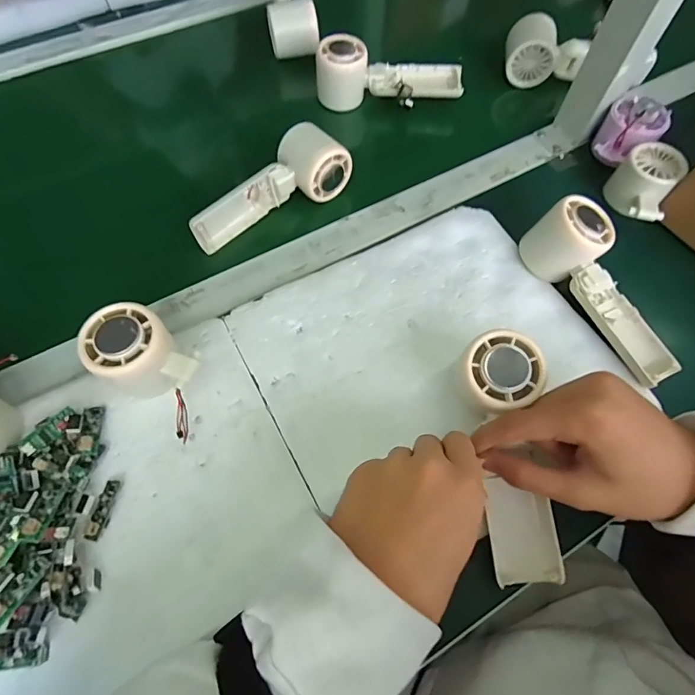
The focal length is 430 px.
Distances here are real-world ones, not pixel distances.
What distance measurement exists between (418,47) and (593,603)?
923 mm

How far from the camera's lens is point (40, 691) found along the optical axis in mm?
248

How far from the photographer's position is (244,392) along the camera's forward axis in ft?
1.105

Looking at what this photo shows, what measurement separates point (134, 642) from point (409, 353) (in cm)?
26.8

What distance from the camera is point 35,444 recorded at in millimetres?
302

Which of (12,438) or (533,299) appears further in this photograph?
(533,299)

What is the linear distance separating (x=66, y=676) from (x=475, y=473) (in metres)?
0.268

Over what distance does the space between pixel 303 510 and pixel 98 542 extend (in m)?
0.135

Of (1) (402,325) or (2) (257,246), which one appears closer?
(1) (402,325)

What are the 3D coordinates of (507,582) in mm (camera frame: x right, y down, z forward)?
(104, 152, 278)

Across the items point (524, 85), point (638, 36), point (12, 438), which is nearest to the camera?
point (12, 438)

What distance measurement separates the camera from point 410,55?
0.821 m

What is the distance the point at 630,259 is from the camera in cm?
45.8

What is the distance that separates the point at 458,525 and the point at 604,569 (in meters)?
0.302

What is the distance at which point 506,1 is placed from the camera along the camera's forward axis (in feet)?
2.982

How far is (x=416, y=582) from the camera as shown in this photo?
0.194m

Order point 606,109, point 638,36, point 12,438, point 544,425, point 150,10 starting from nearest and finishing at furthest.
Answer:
point 544,425 → point 12,438 → point 638,36 → point 606,109 → point 150,10

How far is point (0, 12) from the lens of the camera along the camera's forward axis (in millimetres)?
537

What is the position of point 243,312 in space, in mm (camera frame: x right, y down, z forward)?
(-89, -30, 365)

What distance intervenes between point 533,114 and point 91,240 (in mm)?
732

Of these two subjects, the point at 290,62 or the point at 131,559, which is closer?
the point at 131,559

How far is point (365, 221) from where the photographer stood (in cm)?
42.1

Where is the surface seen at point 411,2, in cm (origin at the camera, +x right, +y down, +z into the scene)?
(11.1, -60.0, 74.2)
